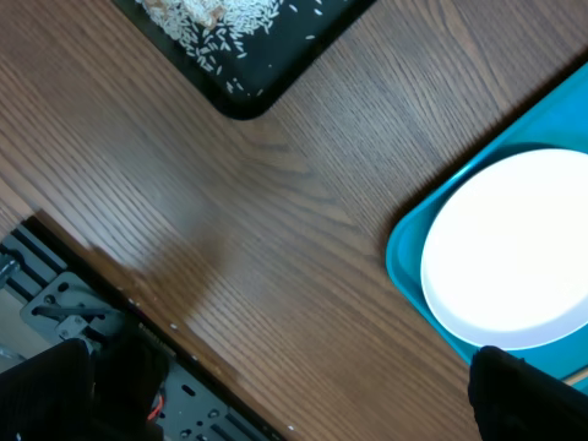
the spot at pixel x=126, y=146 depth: 32.0 cm
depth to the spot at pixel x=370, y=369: 40.4 cm
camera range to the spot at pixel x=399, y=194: 34.4 cm
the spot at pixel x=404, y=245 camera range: 35.5 cm
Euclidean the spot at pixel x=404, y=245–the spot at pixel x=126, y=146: 25.1 cm
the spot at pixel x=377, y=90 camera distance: 31.5 cm
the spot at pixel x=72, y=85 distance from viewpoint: 30.3 cm
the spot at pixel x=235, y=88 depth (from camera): 30.5 cm
